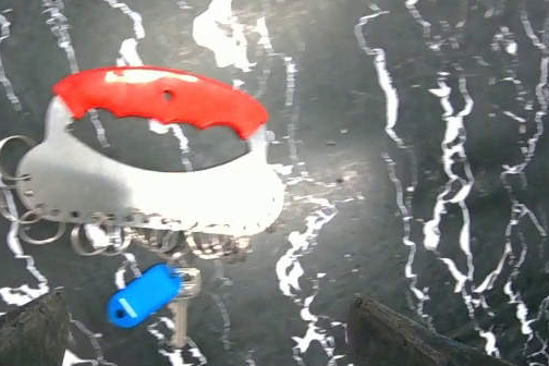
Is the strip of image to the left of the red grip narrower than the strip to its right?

Yes

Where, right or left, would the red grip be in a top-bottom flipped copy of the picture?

Left

